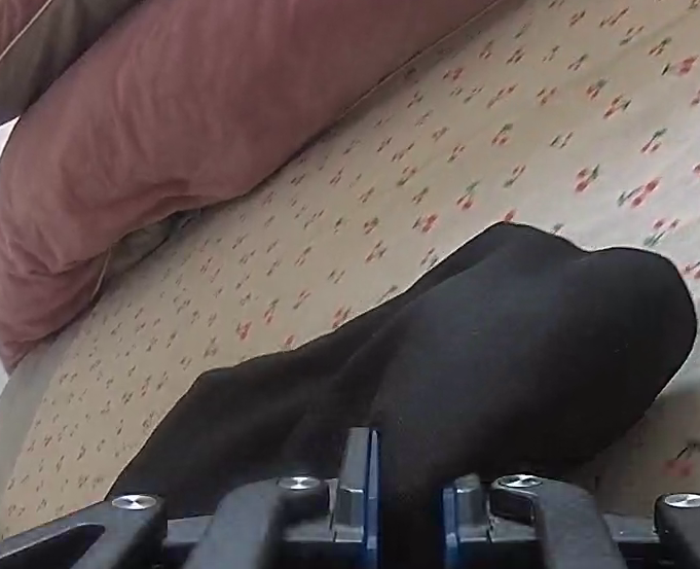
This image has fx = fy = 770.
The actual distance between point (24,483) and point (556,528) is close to 67.6 centimetres.
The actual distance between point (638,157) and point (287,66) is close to 30.8 centimetres.
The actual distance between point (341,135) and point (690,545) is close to 52.1 centimetres.
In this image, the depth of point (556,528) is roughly 8.2 centimetres.
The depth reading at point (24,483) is 65.1 centimetres.
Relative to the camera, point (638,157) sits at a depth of 29.1 centimetres.
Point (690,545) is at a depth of 7.4 centimetres.
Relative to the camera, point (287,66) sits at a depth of 53.1 centimetres.
